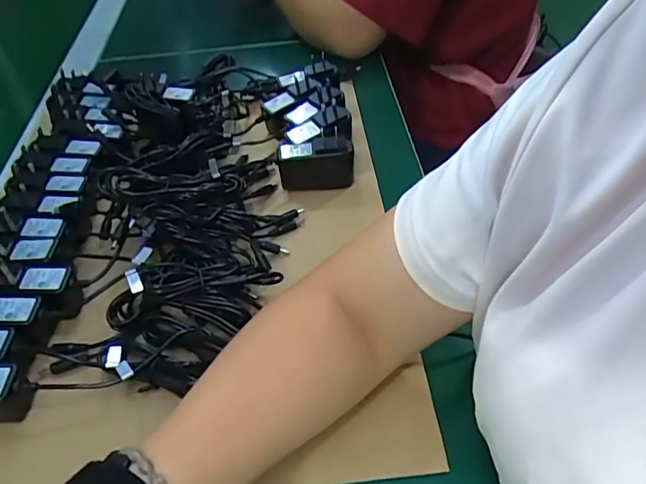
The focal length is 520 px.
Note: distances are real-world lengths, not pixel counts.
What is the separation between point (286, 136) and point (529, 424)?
0.396m

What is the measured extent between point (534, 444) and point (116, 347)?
11.48 inches

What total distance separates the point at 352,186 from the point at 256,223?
0.382ft

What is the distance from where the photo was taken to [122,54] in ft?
2.465

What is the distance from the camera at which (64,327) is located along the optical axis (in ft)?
1.390

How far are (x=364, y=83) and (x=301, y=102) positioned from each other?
138mm

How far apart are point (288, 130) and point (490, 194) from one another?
1.078 feet

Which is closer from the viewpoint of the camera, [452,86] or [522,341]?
[522,341]

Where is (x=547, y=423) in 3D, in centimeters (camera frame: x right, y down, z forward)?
(9.3, 7.5, 21.7)

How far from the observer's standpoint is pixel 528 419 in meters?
0.225

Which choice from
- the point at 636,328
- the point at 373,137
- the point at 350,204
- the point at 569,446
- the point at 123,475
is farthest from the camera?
the point at 373,137

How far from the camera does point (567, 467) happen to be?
0.702 ft

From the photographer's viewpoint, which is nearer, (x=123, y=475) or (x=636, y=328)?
(x=636, y=328)

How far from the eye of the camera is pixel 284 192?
1.724 ft

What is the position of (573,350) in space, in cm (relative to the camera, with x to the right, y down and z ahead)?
(9.9, 4.3, 20.8)

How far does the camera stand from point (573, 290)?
0.678 ft

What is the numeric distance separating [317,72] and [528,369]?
47.2 centimetres

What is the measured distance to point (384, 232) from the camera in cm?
32.3

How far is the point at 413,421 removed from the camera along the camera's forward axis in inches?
14.33

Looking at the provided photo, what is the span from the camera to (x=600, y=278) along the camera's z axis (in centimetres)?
19.9

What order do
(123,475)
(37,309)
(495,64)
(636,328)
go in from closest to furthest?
(636,328)
(123,475)
(37,309)
(495,64)

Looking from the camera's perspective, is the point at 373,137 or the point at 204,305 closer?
the point at 204,305

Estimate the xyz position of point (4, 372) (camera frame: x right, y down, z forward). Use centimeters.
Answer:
(-21.3, 8.7, 35.0)
